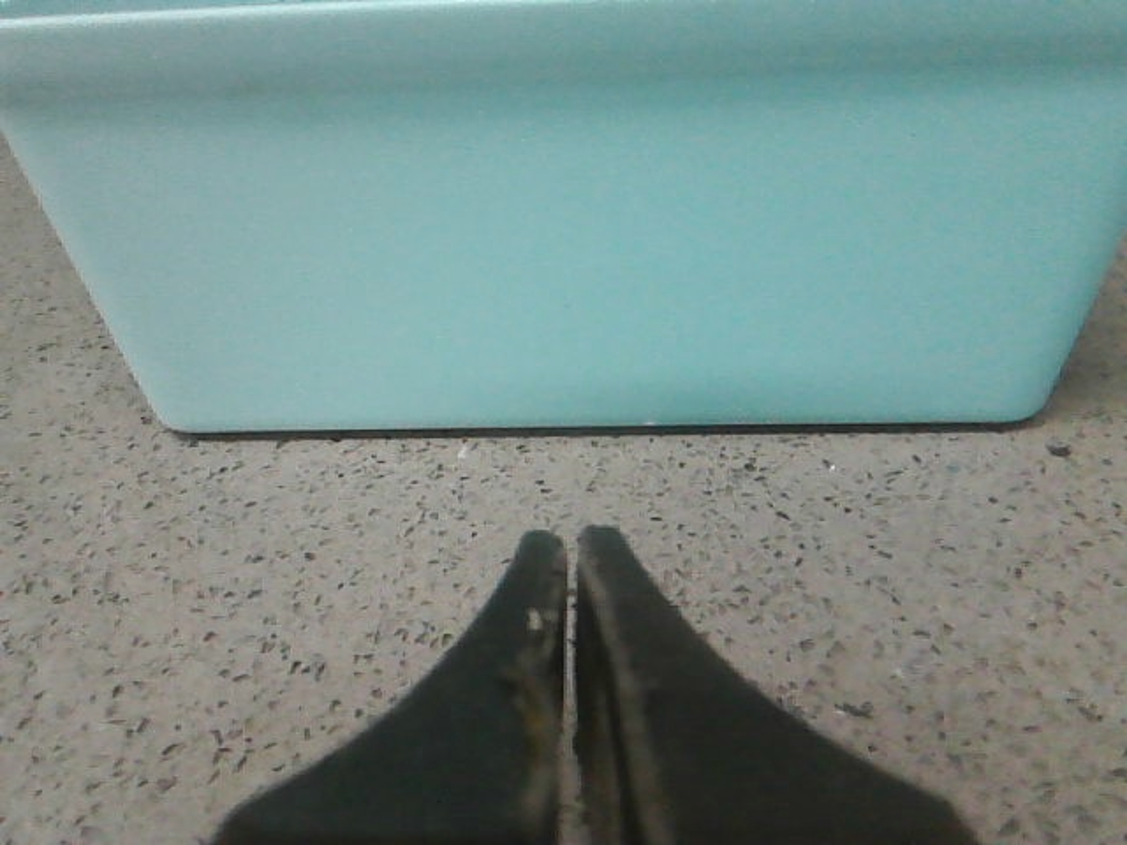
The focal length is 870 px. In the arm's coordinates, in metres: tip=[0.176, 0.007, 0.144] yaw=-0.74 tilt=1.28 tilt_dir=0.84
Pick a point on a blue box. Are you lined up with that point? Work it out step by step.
Blue box: at (564, 212)
Where the gripper would land if lowered straight down: (557, 812)
Offset right in the image ≈ 0.000 m
Offset up in the image ≈ 0.092 m
Image right, in the arm's axes = (cos(yaw), sin(yaw)) = (cos(-0.74), sin(-0.74)) = (0.738, -0.674)
Image up, in the arm's axes = (-sin(yaw), cos(yaw)) = (0.674, 0.738)
Move = offset right · image right + offset up · image up = 0.000 · (0.738, -0.674) + 0.092 · (0.674, 0.738) = (0.062, 0.068) m
Target = tip + move = (0.176, 0.007) + (0.062, 0.068) = (0.238, 0.075) m
Distance to move = √(0.062² + 0.068²) = 0.092 m
Lined up (within 0.02 m)? 0.092 ≥ 0.02, so no
